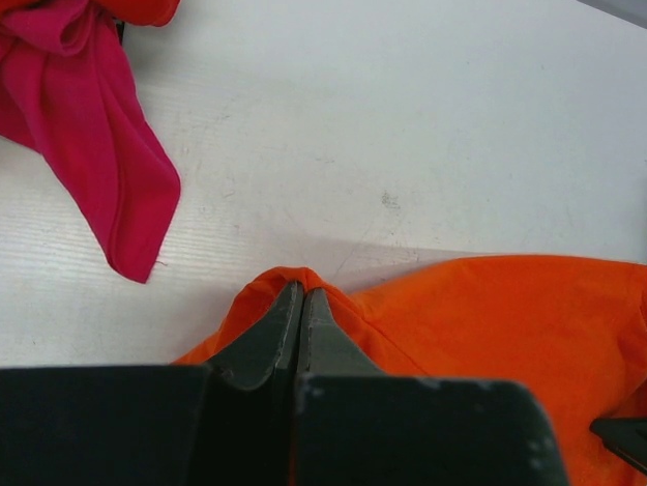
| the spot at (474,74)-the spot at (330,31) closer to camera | spot at (330,31) |
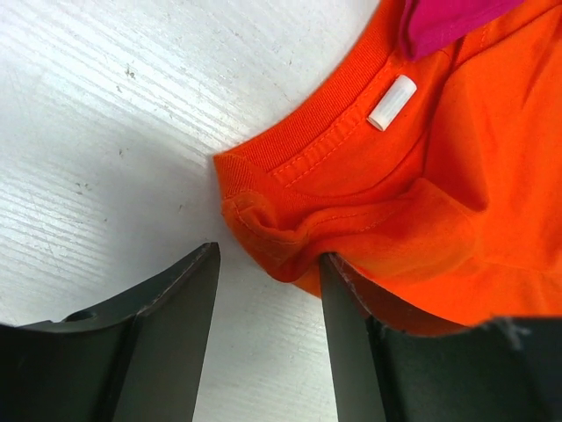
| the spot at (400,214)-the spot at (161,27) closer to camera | spot at (161,27) |
